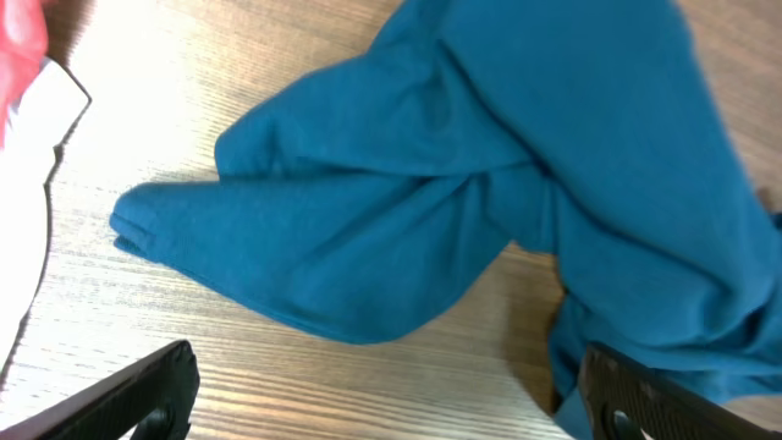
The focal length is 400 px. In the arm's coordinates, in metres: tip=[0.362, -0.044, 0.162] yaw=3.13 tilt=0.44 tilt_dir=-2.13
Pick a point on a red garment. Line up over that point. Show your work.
Red garment: pixel (22, 29)
Where the gripper would land: (330, 253)
Offset right in the picture ≈ -0.151 m
Offset up in the picture ≈ 0.116 m
Picture right, in the arm's axes = (cos(yaw), sin(yaw)) = (cos(3.13), sin(3.13)) = (-1.000, 0.012)
Picture up, in the arm's axes = (-sin(yaw), cos(yaw)) = (-0.012, -1.000)
Move = offset right × picture right + offset up × picture up = -0.151 × (-1.000, 0.012) + 0.116 × (-0.012, -1.000) = (0.150, -0.118) m
Target = tip + move = (0.362, -0.044) + (0.150, -0.118) = (0.512, -0.162) m
Length of the move = √(0.150² + (-0.118)²) = 0.191 m
Lined up before moving (within 0.02 m)? 0.191 ≥ 0.02, so no
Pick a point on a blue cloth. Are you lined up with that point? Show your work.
Blue cloth: pixel (517, 124)
Where the gripper would land: (330, 253)
Offset right in the picture ≈ 0.109 m
Offset up in the picture ≈ 0.080 m
Picture right, in the arm's axes = (cos(yaw), sin(yaw)) = (cos(3.13), sin(3.13)) = (-1.000, 0.012)
Picture up, in the arm's axes = (-sin(yaw), cos(yaw)) = (-0.012, -1.000)
Move = offset right × picture right + offset up × picture up = 0.109 × (-1.000, 0.012) + 0.080 × (-0.012, -1.000) = (-0.110, -0.079) m
Target = tip + move = (0.362, -0.044) + (-0.110, -0.079) = (0.252, -0.123) m
Length of the move = √((-0.110)² + (-0.079)²) = 0.135 m
Lined up (within 0.02 m)? 0.135 ≥ 0.02, so no
